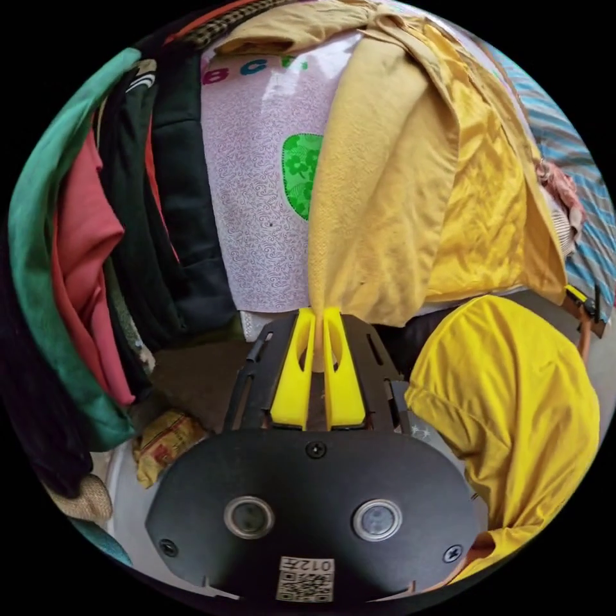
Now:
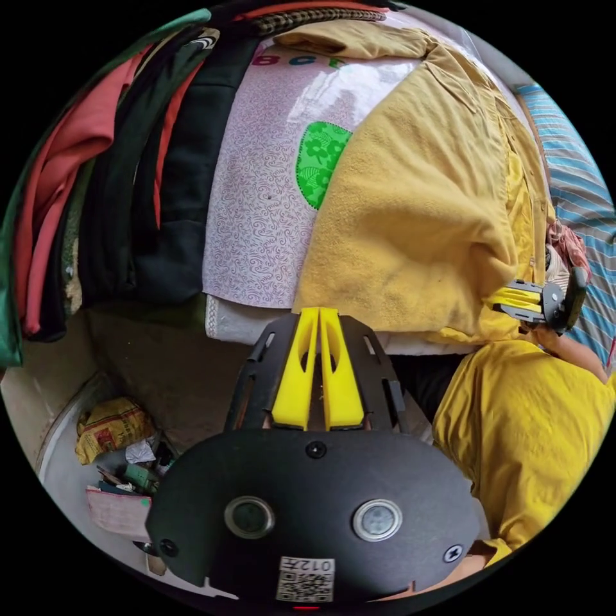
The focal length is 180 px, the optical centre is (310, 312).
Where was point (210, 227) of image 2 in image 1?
[226, 257]
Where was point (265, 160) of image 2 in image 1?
[257, 190]
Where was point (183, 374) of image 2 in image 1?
[217, 372]
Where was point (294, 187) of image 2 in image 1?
[288, 208]
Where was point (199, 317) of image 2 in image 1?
[236, 329]
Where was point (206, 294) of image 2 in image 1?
[239, 311]
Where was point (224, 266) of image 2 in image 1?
[249, 287]
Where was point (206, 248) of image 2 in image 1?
[228, 275]
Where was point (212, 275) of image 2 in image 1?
[240, 295]
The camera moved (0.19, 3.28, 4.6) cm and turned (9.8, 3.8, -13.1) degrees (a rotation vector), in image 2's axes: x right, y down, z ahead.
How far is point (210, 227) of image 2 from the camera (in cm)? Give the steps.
Match in image 1: (226, 257)
Lens distortion: too large to triangulate
Estimated depth: about 15.8 cm
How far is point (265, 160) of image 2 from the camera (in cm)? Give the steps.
Match in image 1: (257, 190)
Lens distortion: too large to triangulate
Estimated depth: about 13.1 cm
